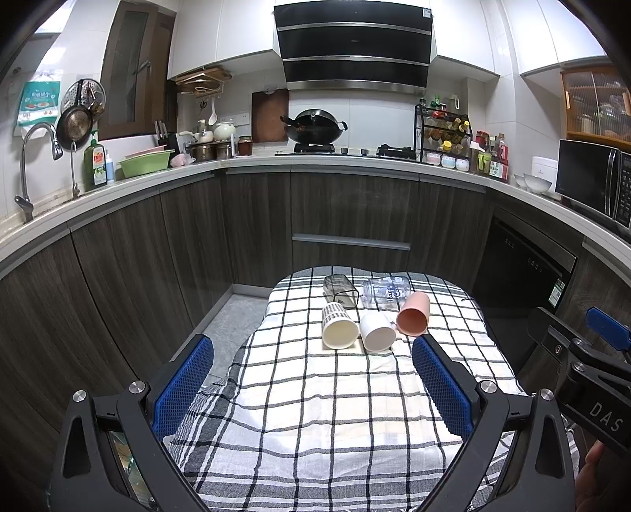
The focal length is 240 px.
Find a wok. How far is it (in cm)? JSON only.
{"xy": [314, 126], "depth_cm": 109.5}
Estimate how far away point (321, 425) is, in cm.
32.1
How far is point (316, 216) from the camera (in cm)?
115.3
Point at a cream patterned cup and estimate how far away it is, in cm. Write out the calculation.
Position in the image: (338, 327)
Edges: (321, 325), (357, 325)
Size in the image = 357 - 321 = 36 px
True size ≈ 7.2 cm
Depth = focal length × true size / size in the image = 240 × 7.2 / 36 = 48.0 cm
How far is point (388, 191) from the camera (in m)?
1.032
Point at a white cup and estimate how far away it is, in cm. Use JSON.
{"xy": [378, 331], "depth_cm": 44.7}
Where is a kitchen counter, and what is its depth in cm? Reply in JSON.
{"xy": [316, 160], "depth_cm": 101.2}
